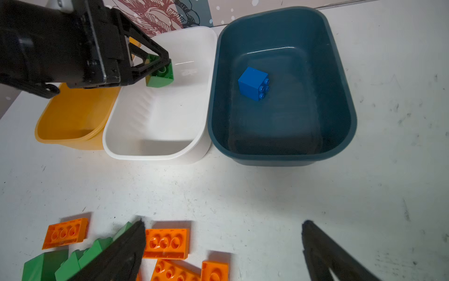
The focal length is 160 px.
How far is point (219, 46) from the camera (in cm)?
25.7
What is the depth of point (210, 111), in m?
0.206
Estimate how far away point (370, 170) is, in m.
0.198
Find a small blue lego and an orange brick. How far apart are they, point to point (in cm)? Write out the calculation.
Small blue lego: pixel (253, 80), depth ~ 25.3 cm
Orange brick: pixel (64, 233), depth ~ 24.9 cm
Difference in the image plane ~ 37.7 cm
Depth difference = 25.3 - 24.9 = 0.4 cm
Straight-line distance = sqrt(difference in the image plane**2 + depth difference**2) = sqrt(37.7**2 + 0.4**2) = 37.7 cm
